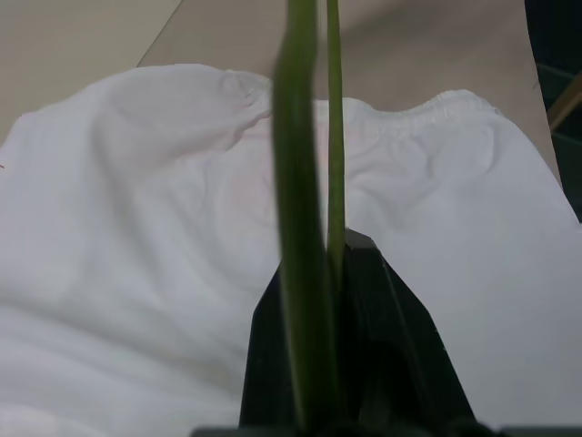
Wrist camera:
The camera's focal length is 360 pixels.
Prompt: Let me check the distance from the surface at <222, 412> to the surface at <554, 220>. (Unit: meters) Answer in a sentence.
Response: My estimate is 0.220 meters.

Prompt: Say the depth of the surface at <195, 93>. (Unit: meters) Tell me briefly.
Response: Around 0.266 meters.

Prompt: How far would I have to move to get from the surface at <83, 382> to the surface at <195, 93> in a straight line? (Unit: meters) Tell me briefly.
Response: 0.201 meters

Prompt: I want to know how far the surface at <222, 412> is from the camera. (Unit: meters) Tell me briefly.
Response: Depth: 0.173 meters.

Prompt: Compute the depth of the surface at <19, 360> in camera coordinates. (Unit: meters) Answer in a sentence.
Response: The surface at <19, 360> sits about 0.180 meters away.

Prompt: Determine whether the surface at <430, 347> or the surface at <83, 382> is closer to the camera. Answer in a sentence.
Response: It looks like the surface at <430, 347> is nearer.

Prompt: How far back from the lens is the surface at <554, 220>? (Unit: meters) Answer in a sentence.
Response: The depth is 0.215 meters.

